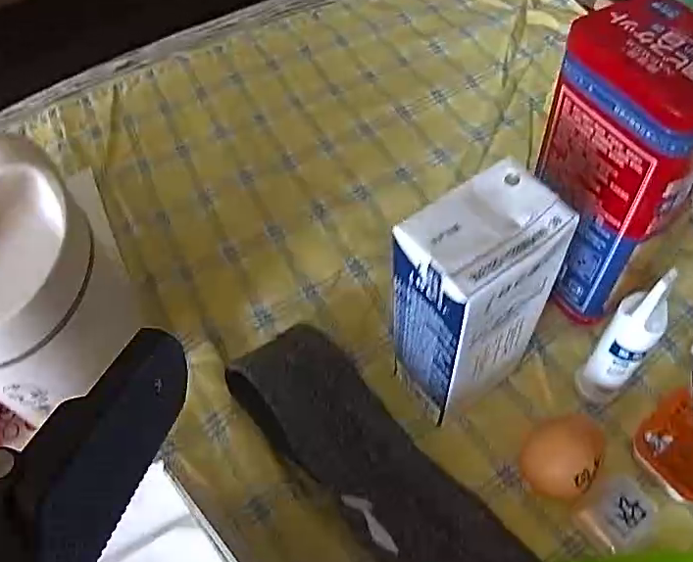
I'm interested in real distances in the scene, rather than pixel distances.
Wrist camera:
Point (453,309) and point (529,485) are 4.5 in apart.
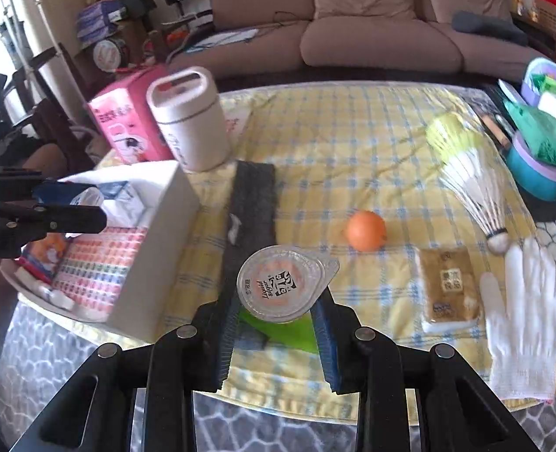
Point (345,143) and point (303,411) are 13.1 in apart.
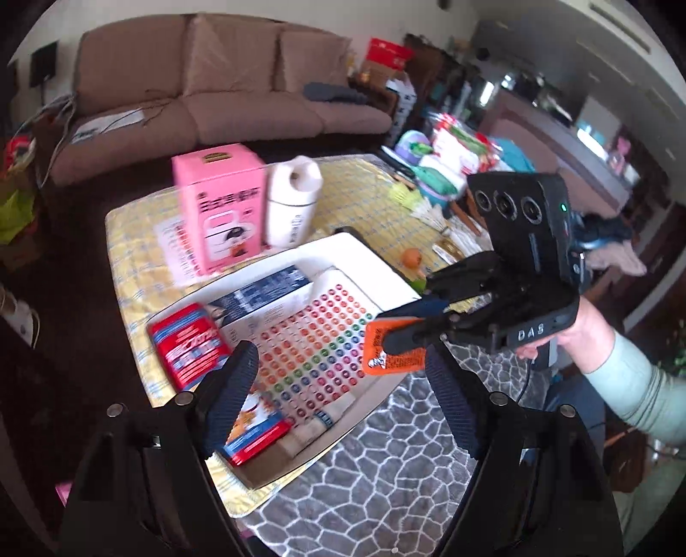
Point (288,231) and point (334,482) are 13.9 in apart.
